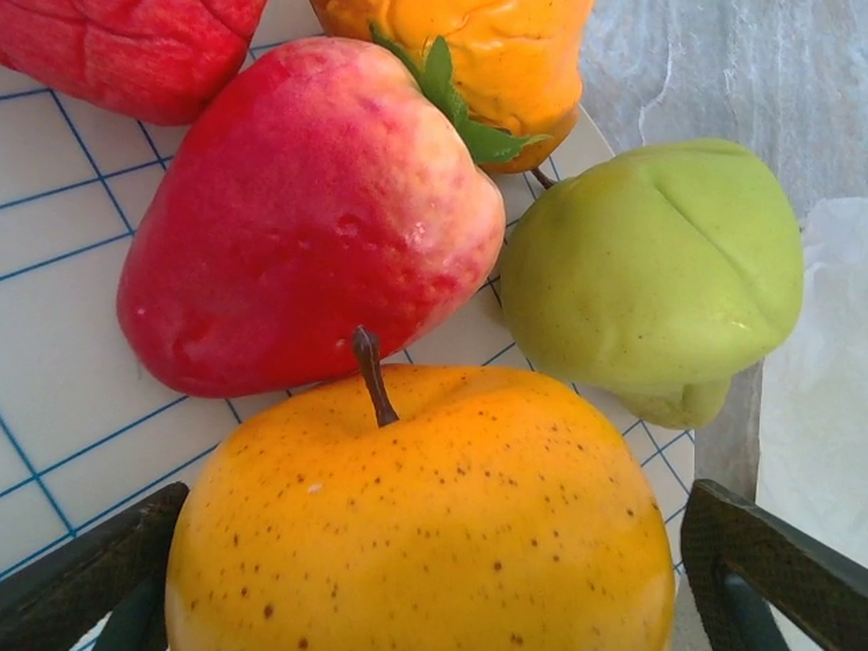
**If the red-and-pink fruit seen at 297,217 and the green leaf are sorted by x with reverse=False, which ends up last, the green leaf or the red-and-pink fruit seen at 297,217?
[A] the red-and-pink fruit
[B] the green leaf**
[B]

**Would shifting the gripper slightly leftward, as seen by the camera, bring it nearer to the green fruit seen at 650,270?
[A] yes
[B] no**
[B]

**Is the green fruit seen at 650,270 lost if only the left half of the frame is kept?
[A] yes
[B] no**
[A]

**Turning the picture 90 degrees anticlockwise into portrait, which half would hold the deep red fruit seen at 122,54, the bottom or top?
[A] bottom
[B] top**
[A]

